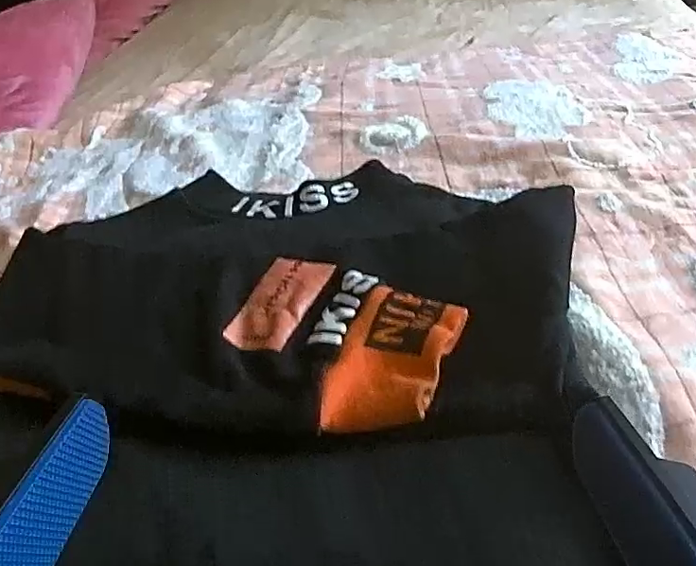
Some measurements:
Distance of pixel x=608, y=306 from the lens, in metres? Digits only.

0.292

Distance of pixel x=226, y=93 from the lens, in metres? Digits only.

0.661

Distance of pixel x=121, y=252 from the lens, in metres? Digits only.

0.389

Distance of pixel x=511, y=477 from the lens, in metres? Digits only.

0.222

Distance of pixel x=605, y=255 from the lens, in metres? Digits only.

0.324

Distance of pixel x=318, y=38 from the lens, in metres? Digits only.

0.805

